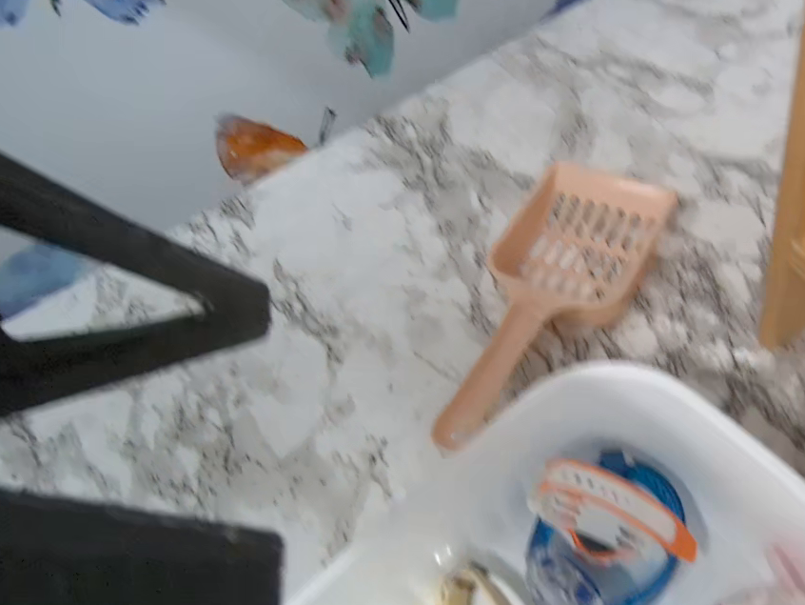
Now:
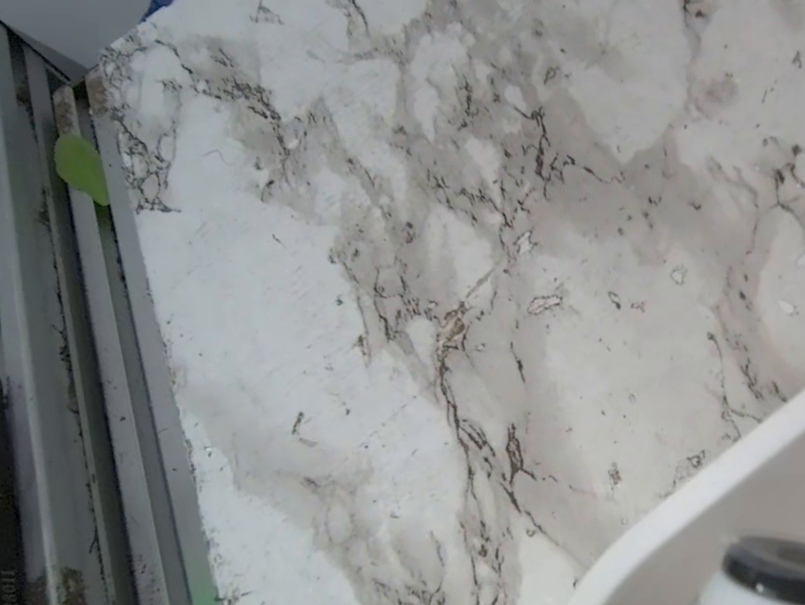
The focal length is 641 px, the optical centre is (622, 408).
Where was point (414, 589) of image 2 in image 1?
out of view
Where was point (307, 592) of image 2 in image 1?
out of view
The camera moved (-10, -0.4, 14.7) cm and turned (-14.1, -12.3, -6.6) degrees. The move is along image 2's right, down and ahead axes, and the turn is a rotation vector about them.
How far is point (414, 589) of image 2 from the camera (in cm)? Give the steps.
Match in image 1: out of view, so can't triangulate
Estimated depth ≈ 17.9 cm
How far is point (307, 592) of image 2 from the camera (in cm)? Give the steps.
Match in image 1: out of view, so can't triangulate
Estimated depth ≈ 18.6 cm
